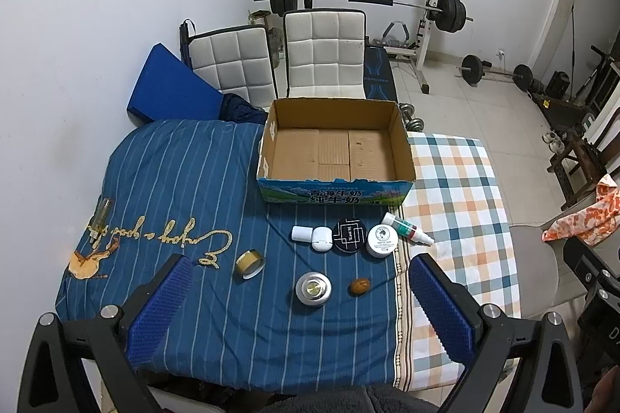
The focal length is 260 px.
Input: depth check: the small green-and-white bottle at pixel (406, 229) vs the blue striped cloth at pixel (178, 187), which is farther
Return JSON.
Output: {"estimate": "blue striped cloth"}
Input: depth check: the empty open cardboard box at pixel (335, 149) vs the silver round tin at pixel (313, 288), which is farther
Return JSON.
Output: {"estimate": "empty open cardboard box"}
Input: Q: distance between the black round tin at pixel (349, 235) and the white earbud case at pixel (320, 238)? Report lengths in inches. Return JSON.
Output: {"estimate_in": 2.5}
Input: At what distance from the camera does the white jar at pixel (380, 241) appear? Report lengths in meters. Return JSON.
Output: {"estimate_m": 0.496}
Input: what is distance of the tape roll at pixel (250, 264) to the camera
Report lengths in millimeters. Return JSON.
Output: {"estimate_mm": 483}
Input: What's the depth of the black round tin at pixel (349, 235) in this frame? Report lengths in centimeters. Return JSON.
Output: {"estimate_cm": 52.0}
